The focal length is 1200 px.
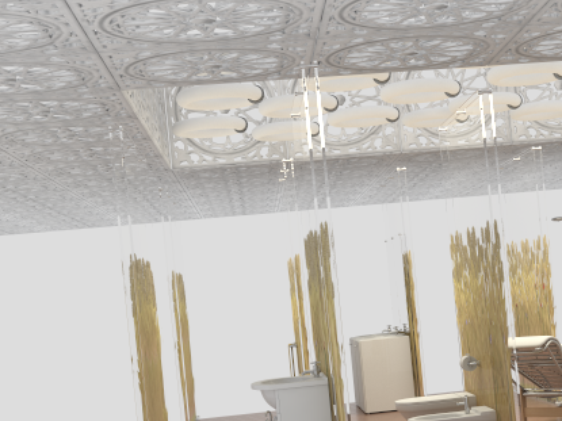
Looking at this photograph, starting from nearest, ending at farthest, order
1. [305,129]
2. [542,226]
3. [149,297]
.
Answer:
1. [305,129]
2. [149,297]
3. [542,226]

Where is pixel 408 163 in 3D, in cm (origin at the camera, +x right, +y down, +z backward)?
(151, -56, -1426)

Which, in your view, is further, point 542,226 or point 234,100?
point 542,226

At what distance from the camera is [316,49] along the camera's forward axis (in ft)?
24.1

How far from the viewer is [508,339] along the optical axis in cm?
809

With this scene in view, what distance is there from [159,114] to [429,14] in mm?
5620

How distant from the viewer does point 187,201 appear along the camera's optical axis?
16.8m

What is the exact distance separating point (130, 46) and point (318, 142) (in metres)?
1.16

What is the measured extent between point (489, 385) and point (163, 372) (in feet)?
9.15

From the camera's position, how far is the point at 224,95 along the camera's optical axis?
9.99m

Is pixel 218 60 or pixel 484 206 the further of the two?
pixel 484 206

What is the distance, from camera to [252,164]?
13.1m

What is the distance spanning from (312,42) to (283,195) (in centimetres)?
485

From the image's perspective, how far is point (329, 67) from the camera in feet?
26.0

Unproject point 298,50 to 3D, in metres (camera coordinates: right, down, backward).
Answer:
(0.11, -0.96, -7.36)

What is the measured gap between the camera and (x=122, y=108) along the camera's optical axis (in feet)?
29.5

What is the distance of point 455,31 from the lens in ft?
23.4

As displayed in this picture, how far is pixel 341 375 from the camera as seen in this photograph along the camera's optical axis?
6737 millimetres

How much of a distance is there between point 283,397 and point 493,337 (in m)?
1.97

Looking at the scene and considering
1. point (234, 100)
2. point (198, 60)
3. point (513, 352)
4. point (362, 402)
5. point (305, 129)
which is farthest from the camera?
point (362, 402)

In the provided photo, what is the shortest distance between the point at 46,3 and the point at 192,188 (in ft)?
30.6

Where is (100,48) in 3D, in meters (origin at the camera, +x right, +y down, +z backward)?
(-0.98, -0.89, -6.92)

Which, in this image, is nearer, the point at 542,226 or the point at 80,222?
the point at 542,226
